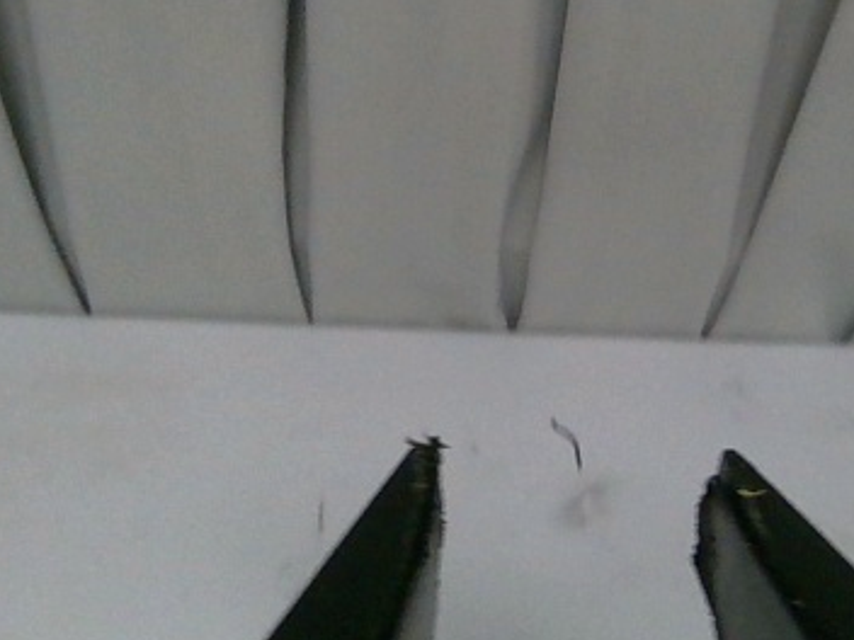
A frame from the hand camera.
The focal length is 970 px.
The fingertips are 26.1 cm off the table.
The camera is 33.1 cm above the table.
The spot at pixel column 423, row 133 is 13.7 cm above the table.
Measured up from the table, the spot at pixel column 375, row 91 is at 15.8 cm.
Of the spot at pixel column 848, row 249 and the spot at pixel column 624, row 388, the spot at pixel column 848, row 249 is higher.
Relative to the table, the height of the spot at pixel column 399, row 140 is 13.3 cm.
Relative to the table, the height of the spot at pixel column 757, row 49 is 19.0 cm.
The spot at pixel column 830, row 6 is 20.8 cm above the table.
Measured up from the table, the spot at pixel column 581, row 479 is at 0.0 cm.
